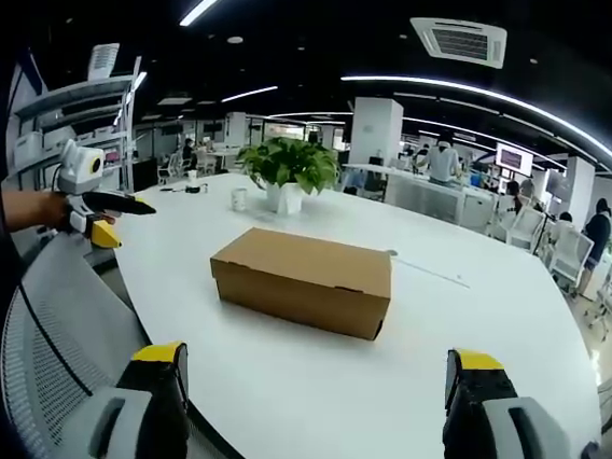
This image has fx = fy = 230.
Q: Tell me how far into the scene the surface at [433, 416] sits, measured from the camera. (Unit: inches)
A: 7.1
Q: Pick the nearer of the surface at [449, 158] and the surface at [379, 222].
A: surface at [379, 222]
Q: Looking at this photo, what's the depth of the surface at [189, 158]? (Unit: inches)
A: 208.1
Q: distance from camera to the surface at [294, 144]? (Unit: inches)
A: 30.7
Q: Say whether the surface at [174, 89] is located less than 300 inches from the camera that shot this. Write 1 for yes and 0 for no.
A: 1
